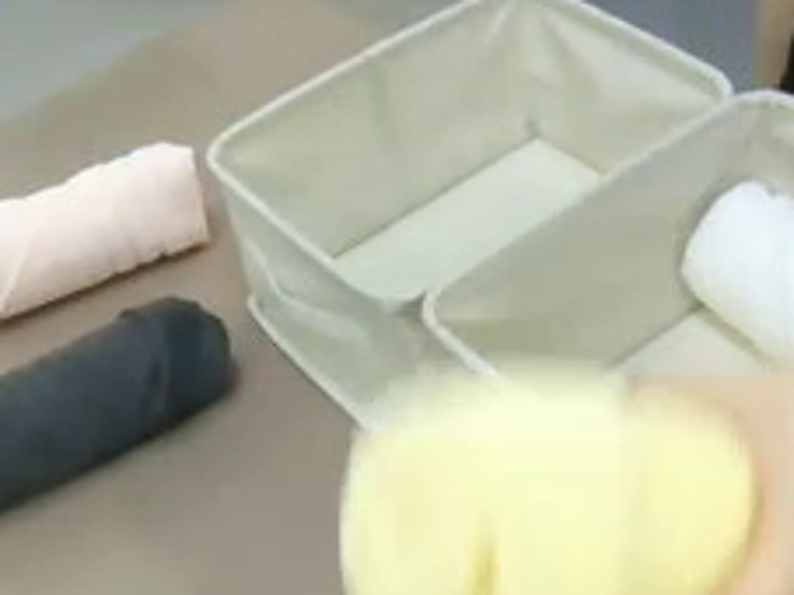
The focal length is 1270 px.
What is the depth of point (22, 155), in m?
1.109
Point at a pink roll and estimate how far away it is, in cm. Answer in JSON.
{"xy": [22, 253], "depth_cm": 90.9}
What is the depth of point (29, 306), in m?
0.940
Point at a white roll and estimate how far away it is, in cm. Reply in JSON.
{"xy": [771, 264], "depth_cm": 70.1}
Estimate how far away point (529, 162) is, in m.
0.921
